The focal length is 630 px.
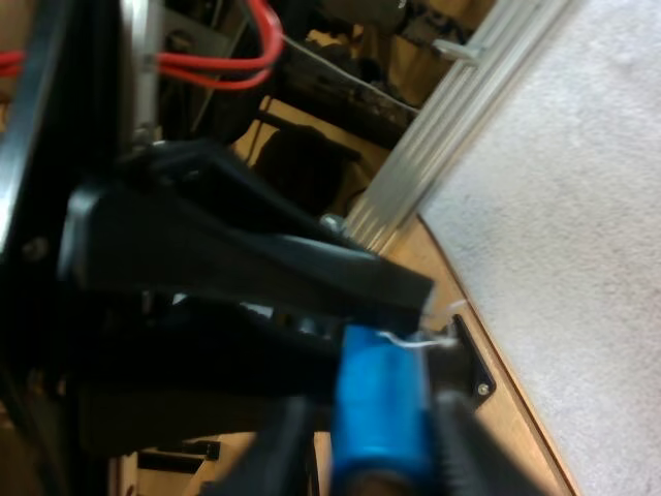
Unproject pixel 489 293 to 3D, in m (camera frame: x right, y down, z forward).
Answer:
(0.117, 0.028, 0.490)

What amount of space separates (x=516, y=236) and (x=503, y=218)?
24 millimetres

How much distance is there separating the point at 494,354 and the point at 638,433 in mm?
127

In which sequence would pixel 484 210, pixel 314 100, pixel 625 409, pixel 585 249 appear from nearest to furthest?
pixel 625 409 → pixel 585 249 → pixel 484 210 → pixel 314 100

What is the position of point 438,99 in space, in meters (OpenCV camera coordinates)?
(0.095, -0.150, 0.599)

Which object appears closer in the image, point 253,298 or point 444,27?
point 253,298

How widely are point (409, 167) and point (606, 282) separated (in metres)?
0.256

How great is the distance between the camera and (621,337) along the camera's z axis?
15.04 inches

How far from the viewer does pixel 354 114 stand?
71.37 inches

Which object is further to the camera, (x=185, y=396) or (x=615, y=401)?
(x=615, y=401)

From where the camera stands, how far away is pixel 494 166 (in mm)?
527

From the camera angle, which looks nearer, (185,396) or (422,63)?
(185,396)

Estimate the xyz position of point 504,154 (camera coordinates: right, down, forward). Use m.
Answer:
(0.137, -0.085, 0.521)

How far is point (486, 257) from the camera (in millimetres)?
504

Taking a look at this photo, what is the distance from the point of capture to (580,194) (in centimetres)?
43.9

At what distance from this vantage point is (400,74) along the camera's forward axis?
2.087 meters

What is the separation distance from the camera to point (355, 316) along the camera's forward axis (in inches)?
5.54

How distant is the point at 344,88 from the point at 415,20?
0.936 ft

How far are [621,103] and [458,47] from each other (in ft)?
0.616

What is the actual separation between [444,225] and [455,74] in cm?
14.2

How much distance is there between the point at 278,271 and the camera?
5.49 inches

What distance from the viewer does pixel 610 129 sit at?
0.432 m

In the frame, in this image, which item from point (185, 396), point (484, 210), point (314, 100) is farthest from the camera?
point (314, 100)
